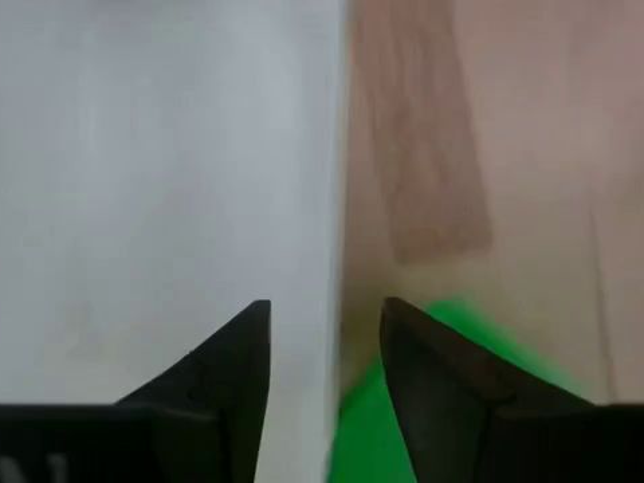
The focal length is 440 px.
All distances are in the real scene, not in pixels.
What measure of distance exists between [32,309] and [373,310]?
0.621ft

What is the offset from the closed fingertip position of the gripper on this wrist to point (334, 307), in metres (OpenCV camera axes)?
(0.006, 0.016, 0.117)

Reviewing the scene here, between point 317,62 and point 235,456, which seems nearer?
point 235,456

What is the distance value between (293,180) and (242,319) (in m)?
0.142

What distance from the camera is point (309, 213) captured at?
223mm

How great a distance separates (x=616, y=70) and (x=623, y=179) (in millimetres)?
48

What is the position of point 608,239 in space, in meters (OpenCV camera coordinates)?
(0.130, -0.001, 0.208)

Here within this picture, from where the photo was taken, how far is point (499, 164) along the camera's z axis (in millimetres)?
210

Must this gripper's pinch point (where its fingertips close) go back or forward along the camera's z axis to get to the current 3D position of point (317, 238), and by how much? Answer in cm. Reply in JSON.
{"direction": "forward", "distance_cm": 11.4}

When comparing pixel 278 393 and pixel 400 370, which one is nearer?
pixel 400 370

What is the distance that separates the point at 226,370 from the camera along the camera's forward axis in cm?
6.5

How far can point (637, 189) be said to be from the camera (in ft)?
0.668

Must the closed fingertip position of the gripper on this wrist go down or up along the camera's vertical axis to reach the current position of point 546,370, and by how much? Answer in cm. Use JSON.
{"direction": "down", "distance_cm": 4.4}

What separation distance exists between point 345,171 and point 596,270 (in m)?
0.126

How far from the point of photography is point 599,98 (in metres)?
0.201

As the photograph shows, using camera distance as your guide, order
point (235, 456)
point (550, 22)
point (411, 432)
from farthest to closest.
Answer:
1. point (550, 22)
2. point (411, 432)
3. point (235, 456)

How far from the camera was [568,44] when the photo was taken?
0.657 feet

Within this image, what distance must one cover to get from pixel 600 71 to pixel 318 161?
0.131 meters

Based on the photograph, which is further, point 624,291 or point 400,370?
point 624,291

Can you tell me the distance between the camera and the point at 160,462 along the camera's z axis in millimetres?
33

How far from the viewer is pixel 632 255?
0.207 metres

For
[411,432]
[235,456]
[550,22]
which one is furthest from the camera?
[550,22]

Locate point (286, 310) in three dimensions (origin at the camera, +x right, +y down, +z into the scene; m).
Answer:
(-0.020, 0.037, 0.227)

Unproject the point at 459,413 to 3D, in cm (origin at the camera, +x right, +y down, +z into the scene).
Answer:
(2.1, 2.7, 6.8)

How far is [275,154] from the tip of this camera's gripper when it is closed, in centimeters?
13.0

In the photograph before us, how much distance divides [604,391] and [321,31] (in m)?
0.221

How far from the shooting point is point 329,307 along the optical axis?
22.7cm
